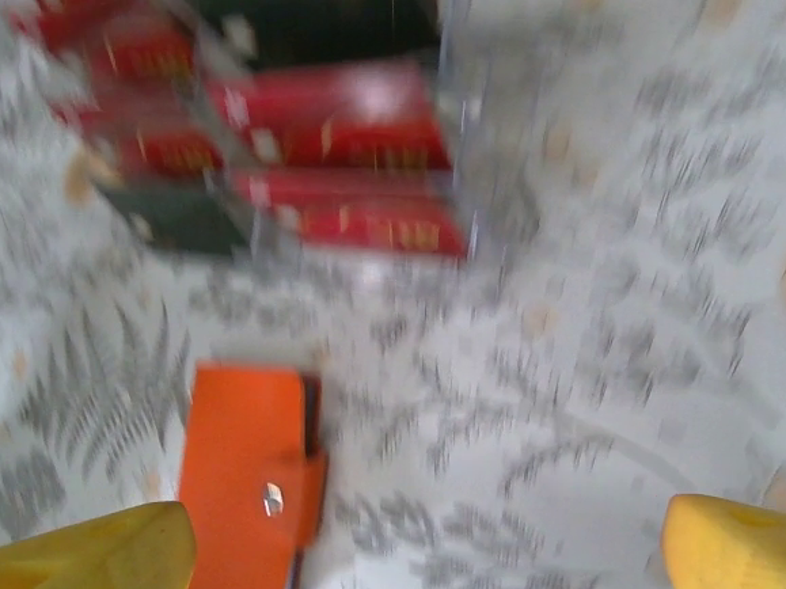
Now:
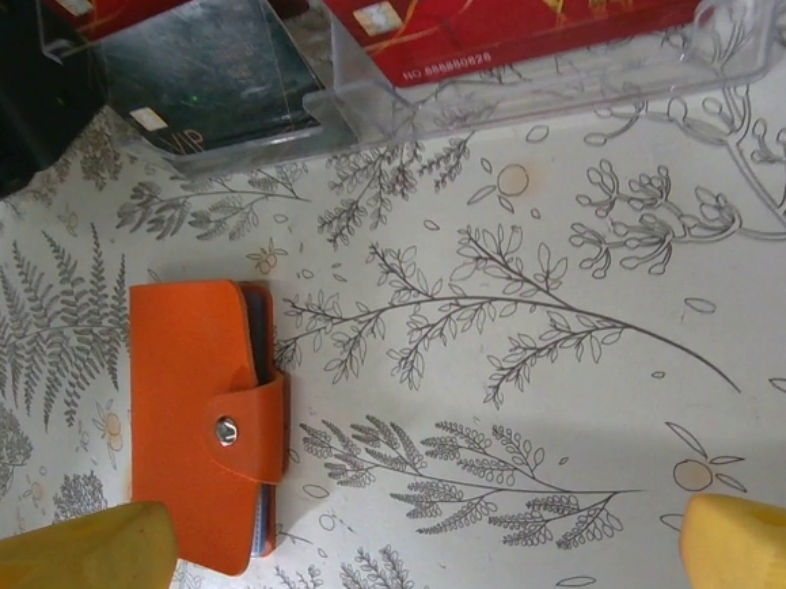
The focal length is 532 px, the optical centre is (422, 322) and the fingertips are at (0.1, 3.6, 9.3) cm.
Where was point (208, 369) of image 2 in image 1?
[261, 442]
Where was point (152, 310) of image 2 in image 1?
[216, 386]
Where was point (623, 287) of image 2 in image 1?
[614, 411]
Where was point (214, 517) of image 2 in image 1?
[250, 573]
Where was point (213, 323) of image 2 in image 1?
[272, 404]
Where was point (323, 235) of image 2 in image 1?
[373, 339]
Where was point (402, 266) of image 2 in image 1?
[438, 373]
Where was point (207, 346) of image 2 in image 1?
[263, 422]
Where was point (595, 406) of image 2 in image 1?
[587, 503]
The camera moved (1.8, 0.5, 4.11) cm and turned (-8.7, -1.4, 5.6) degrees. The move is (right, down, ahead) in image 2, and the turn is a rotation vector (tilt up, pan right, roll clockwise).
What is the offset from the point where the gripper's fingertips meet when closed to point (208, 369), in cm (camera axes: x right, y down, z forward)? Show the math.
In image 1: (261, 442)
Lens distortion: small
Without the rotation = (261, 442) rotated by (8.7, 1.4, -5.6) degrees = (287, 373)
Parallax in x = 287 - 208 = 79 px
Pixels from centre = 287 - 422 = -135 px
Depth = (focal length * move right - pixels from centre * move ahead) / parallax = (532 * 1.8 - (-135) * 4.11) / 79 = (957.6 - (-554.85)) / 79 = 1512.45 / 79 = 19.1 cm
Right of the camera = (x - centre x) * depth / focal length = (208 - 422) * 19.1 / 532 = -7.7 cm
Down from the camera = (y - centre y) * depth / focal length = (369 - 322) * 19.1 / 532 = 1.7 cm
From the fingertips = (right, down, depth) - fingertips = (-7.7, 1.7, 19.1) - (0.1, 3.6, 9.3) = (-7.8, -1.9, 9.8) cm
Between the fingers? no
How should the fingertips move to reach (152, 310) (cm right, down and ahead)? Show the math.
In image 1: (216, 386)
Lens distortion: small
Without the rotation = (216, 386) rotated by (8.7, 1.4, -5.6) degrees = (236, 324)
Parallax in x = 236 - 152 = 84 px
Pixels from centre = 236 - 422 = -186 px
Depth = (focal length * move right - pixels from centre * move ahead) / parallax = (532 * 1.8 - (-186) * 4.11) / 84 = (957.6 - (-764.46)) / 84 = 1722.06 / 84 = 20.5 cm
Right of the camera = (x - centre x) * depth / focal length = (152 - 422) * 20.5 / 532 = -10.4 cm
Down from the camera = (y - centre y) * depth / focal length = (310 - 322) * 20.5 / 532 = -0.5 cm
From the fingertips = (right, down, depth) - fingertips = (-10.4, -0.5, 20.5) - (0.1, 3.6, 9.3) = (-10.5, -4.1, 11.2) cm
Between the fingers? no
